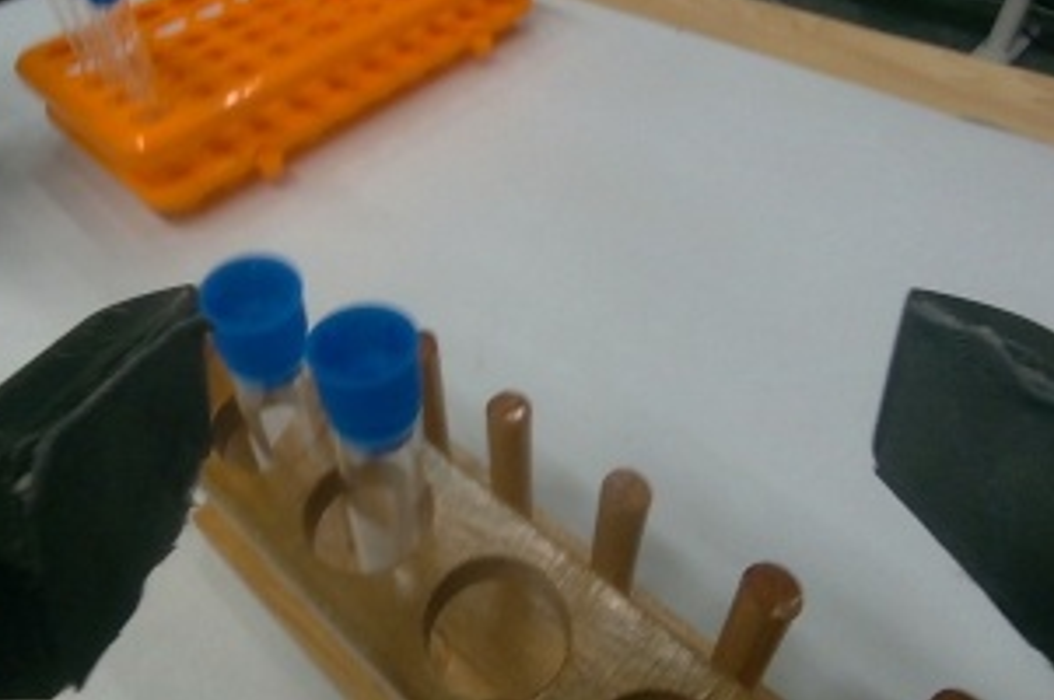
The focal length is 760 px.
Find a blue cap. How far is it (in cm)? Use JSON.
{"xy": [365, 341], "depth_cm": 11.1}
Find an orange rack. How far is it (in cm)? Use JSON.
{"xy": [292, 36], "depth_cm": 34.8}
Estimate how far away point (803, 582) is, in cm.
20.3
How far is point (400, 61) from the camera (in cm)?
37.7
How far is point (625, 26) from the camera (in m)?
0.43
